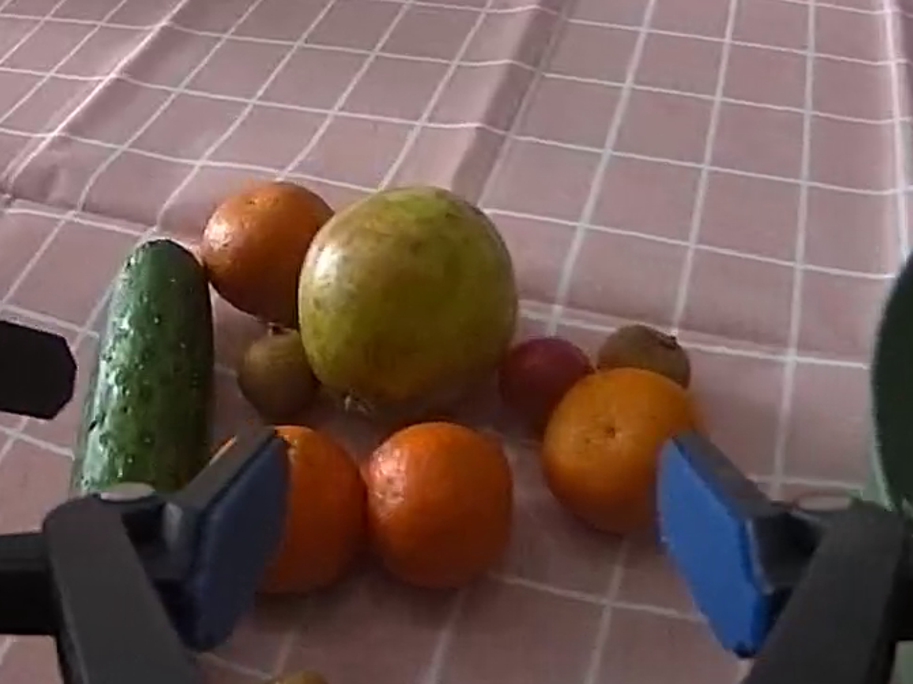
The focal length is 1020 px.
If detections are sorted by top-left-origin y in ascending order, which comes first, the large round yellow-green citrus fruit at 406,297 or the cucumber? The large round yellow-green citrus fruit.
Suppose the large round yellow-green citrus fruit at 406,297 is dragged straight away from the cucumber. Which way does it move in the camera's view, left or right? Right.
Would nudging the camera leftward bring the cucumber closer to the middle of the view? Yes.
